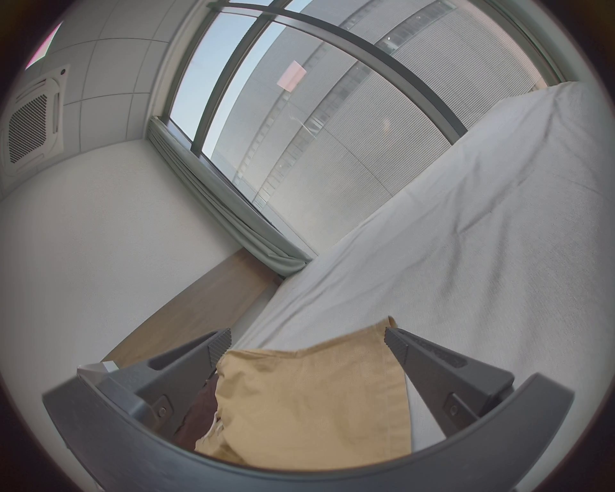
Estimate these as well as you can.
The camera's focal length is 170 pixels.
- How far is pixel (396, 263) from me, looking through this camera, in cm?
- The depth is 34.0 cm.
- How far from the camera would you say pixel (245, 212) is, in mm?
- 1247 mm.
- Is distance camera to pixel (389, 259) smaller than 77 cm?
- yes
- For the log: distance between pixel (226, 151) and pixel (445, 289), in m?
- Around 1.713 m.
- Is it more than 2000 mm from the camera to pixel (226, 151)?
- no
